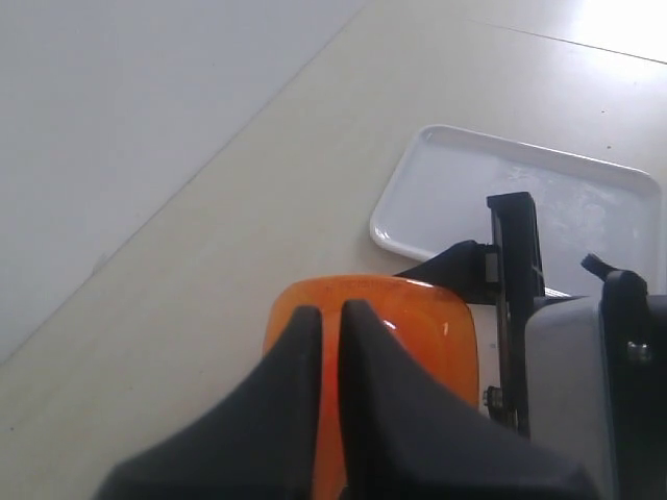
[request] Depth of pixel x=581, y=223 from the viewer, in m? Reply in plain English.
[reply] In camera coordinates, pixel x=581, y=223 has a depth of 0.469 m.
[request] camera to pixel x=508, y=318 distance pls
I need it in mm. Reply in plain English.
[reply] The distance between the lens and pixel x=508, y=318 is 234 mm.
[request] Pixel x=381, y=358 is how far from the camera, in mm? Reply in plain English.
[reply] Seen from the camera, pixel x=381, y=358 lies at a depth of 88 mm.
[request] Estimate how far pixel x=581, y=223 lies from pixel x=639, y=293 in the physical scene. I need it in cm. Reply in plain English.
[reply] A straight line from pixel x=639, y=293 to pixel x=581, y=223 would be 35.5 cm long.
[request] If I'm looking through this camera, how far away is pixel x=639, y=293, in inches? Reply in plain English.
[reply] Pixel x=639, y=293 is at a depth of 5.7 in.
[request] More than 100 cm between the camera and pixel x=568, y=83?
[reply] no
